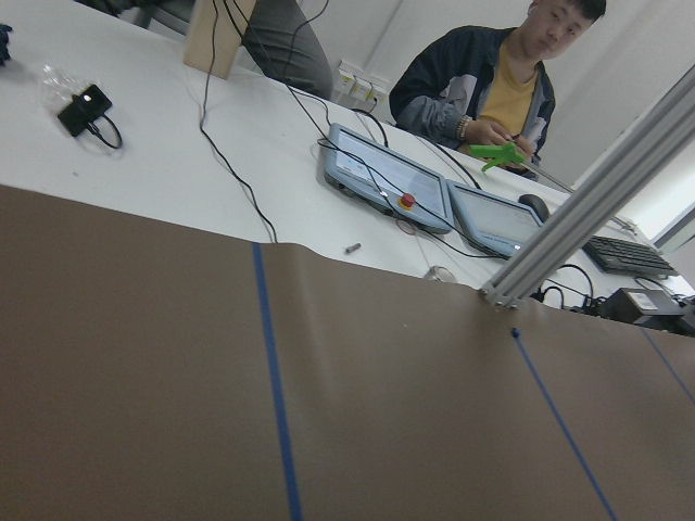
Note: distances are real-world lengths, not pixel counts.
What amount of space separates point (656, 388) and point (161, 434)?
2.156 ft

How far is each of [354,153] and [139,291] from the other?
0.67 meters

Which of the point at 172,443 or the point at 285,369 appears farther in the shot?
the point at 285,369

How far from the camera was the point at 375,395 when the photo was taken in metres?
0.52

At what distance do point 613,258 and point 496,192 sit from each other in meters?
0.32

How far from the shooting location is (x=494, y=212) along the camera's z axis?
3.740 feet

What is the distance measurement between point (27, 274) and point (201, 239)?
0.18 meters

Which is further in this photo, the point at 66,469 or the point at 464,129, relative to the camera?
the point at 464,129

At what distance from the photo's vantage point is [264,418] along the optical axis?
0.46 metres

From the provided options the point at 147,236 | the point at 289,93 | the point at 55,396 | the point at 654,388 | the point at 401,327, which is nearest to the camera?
the point at 55,396

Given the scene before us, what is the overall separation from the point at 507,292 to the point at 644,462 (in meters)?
0.27

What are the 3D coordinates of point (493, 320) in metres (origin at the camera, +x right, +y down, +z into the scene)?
(0.197, 0.078, 0.685)

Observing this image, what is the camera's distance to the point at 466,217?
1035 millimetres

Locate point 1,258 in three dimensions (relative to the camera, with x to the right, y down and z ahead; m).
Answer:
(-0.331, -0.004, 0.480)

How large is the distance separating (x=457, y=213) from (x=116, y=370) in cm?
78.1

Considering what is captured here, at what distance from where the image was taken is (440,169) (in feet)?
4.05

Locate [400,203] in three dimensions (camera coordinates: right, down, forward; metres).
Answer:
(0.101, -0.117, 0.981)

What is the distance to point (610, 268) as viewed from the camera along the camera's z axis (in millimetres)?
1195

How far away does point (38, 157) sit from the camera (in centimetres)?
74.9

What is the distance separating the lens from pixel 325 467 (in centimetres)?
44.7

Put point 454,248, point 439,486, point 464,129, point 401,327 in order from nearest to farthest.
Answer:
point 439,486
point 401,327
point 454,248
point 464,129

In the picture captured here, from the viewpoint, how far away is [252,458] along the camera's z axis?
429 mm

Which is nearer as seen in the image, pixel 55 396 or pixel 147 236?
pixel 55 396
